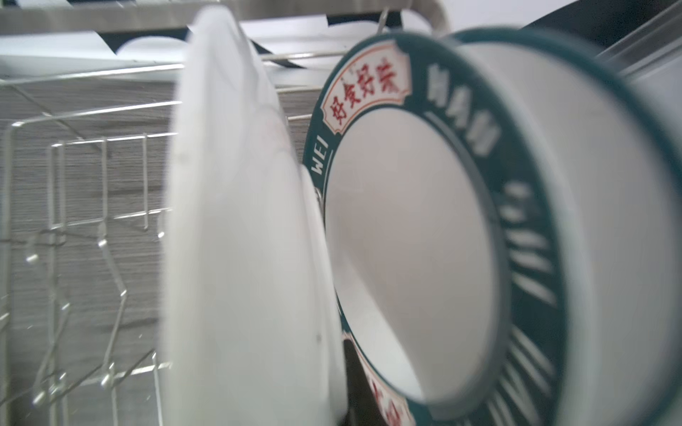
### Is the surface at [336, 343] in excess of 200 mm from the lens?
Nope

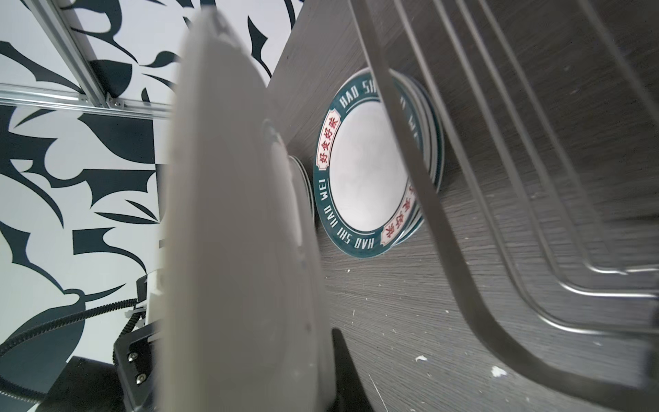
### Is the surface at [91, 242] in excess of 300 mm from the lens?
Yep

